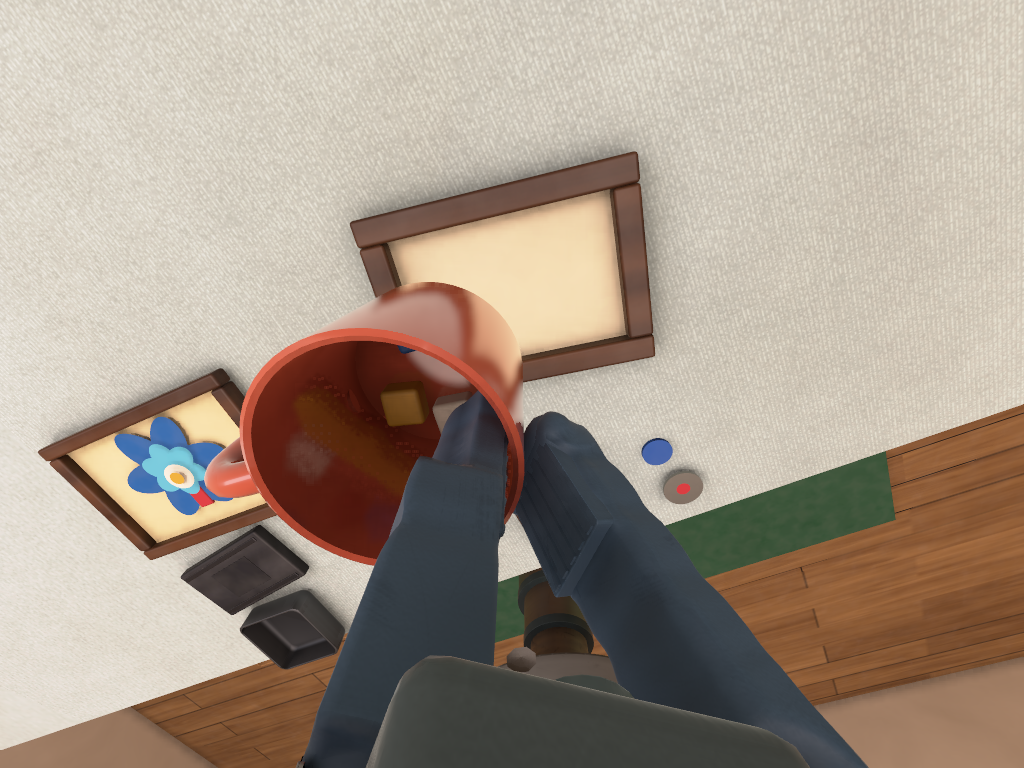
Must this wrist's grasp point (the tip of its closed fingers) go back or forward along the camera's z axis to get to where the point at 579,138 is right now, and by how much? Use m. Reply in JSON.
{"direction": "forward", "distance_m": 0.160}

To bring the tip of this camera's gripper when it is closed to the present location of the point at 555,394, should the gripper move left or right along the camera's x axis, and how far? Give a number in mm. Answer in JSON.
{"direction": "right", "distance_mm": 46}

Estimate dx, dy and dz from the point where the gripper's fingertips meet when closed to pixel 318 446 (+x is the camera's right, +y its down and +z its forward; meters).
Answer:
(-0.061, 0.006, -0.009)

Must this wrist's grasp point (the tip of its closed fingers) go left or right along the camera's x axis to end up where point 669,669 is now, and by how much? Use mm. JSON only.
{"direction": "right", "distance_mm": 35}

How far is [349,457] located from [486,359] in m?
0.075

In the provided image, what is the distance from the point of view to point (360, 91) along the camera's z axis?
0.986 ft

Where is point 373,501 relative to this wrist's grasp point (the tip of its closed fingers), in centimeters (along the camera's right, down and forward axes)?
(-4.3, 2.6, -0.5)

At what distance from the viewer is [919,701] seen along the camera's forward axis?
1.707 meters

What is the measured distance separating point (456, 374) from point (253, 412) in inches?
3.11

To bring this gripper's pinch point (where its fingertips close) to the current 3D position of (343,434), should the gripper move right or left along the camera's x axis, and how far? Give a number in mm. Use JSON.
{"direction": "left", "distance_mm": 58}

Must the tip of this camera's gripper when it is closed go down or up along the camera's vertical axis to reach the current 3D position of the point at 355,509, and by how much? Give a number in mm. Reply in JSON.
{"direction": "down", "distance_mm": 27}

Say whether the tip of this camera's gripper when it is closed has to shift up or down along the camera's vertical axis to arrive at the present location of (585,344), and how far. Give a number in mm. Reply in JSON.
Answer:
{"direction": "up", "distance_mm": 49}

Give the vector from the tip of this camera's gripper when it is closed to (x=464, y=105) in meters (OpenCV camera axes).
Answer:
(-0.030, -0.218, 0.153)

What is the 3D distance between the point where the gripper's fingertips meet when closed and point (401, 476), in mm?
44

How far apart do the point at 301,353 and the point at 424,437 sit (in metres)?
0.092

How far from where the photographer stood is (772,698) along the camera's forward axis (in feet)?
0.227

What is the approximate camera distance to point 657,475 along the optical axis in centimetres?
43.5

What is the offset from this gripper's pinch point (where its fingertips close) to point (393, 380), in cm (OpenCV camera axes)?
(-4.5, -1.6, 2.4)

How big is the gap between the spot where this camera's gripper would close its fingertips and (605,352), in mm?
227

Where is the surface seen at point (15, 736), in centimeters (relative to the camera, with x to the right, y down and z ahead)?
(-79.0, 56.1, 66.2)
